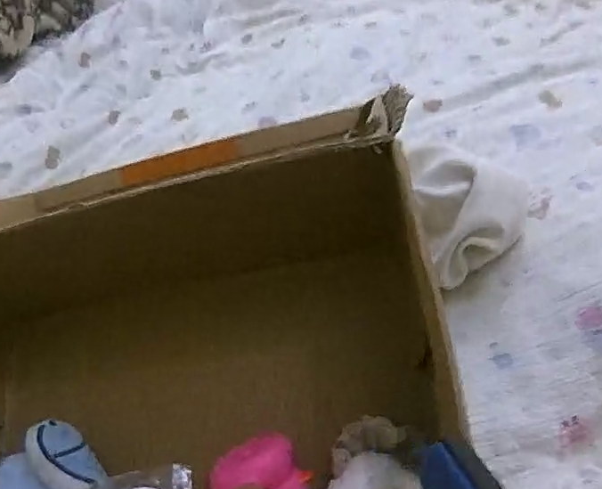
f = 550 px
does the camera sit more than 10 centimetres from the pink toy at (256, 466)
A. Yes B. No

A

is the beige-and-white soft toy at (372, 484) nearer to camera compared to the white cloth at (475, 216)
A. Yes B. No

A

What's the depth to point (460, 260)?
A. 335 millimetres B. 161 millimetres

A

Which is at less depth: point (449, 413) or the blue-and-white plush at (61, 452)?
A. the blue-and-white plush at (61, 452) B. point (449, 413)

B

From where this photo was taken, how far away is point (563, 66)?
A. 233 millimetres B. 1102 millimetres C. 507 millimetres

C

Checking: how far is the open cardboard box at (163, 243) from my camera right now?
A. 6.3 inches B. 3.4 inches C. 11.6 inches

C

